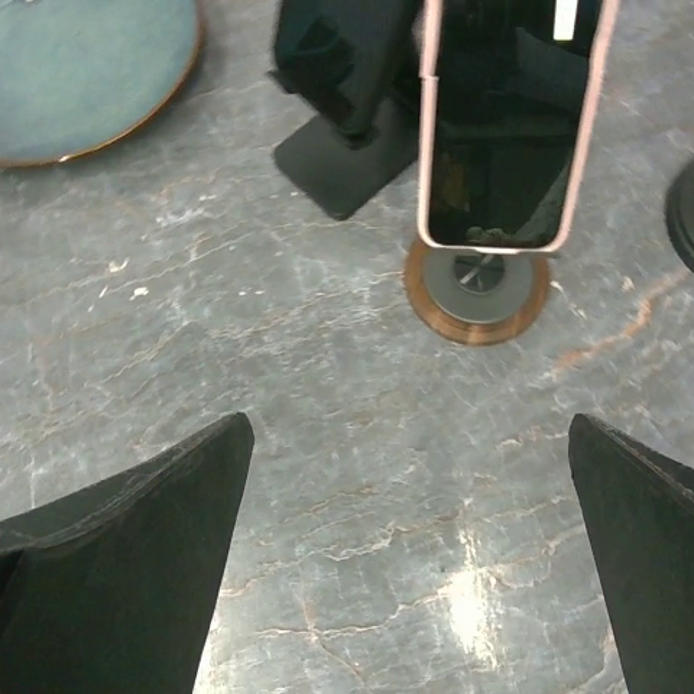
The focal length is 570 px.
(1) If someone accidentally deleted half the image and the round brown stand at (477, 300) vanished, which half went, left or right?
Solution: right
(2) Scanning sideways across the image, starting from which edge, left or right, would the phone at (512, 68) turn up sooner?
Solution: right
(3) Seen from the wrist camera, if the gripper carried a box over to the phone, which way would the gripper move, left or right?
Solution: right
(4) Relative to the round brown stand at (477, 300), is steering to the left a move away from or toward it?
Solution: away from
